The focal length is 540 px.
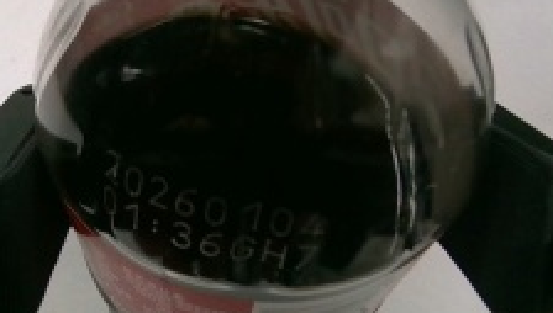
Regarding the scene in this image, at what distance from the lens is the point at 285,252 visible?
0.242 ft

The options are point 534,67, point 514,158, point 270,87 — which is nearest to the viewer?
point 270,87

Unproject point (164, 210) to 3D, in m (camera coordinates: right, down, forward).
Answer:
(-0.015, 0.007, 0.072)

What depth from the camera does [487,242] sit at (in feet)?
0.316

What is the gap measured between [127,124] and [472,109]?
0.173 ft

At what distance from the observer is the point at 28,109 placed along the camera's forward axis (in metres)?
0.090

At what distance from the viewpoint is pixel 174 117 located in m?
0.068

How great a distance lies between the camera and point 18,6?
0.243m

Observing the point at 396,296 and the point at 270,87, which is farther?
the point at 396,296

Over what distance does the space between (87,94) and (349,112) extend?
3.5cm

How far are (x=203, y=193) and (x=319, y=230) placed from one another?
0.016 metres

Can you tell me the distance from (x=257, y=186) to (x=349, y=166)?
1.2 cm

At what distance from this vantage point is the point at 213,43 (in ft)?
0.216

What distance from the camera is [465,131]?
0.085 metres

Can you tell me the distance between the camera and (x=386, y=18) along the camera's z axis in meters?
0.069

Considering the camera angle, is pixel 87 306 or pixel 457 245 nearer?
pixel 457 245

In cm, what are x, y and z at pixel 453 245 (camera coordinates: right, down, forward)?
(3.2, 1.6, 10.5)

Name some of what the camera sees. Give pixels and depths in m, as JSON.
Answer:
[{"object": "cola bottle", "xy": [262, 134], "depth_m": 0.068}]
